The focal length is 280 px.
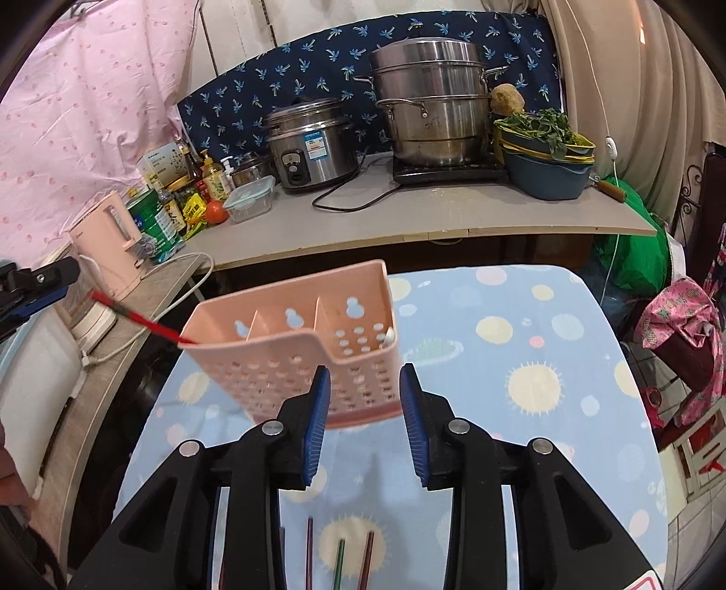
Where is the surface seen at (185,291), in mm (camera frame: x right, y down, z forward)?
(-425, -33, 570)

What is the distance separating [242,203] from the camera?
0.66 m

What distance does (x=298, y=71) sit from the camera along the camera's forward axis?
693mm

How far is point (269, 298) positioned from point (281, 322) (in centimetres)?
2.8

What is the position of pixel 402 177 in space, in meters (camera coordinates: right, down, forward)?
(0.088, -0.298, 0.605)

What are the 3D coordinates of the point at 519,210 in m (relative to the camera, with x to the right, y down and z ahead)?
(0.306, -0.186, 0.474)

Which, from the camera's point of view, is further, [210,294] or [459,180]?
[210,294]

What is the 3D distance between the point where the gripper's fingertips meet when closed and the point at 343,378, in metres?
0.10

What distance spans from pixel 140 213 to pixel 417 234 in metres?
0.71

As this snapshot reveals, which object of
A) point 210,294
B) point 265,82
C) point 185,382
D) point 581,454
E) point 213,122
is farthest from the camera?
point 213,122

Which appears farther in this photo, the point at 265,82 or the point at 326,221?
the point at 265,82

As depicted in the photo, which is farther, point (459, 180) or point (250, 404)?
point (459, 180)

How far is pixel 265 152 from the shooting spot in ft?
3.15

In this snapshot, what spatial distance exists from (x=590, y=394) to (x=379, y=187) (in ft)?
2.08

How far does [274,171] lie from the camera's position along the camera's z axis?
0.89 meters

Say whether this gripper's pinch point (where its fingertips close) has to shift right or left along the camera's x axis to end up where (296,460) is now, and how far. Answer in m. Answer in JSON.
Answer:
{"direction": "left", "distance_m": 0.020}

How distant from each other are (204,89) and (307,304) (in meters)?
1.12

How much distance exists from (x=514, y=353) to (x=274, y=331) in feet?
0.86

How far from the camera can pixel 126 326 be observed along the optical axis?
41.1 centimetres

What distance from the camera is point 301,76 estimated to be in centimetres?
71.0

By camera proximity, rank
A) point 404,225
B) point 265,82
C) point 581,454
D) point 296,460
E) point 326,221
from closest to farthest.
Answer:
point 296,460 → point 581,454 → point 404,225 → point 326,221 → point 265,82

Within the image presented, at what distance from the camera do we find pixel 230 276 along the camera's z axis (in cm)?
67.3

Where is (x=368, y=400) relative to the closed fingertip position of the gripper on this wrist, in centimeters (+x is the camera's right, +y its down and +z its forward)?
(0.2, 5.1, 12.1)

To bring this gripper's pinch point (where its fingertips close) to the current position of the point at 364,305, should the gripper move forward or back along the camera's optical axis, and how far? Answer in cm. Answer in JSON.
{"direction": "forward", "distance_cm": 12.0}

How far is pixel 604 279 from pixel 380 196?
0.69 metres

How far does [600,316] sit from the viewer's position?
11.37 inches

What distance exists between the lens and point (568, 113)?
56.5 cm
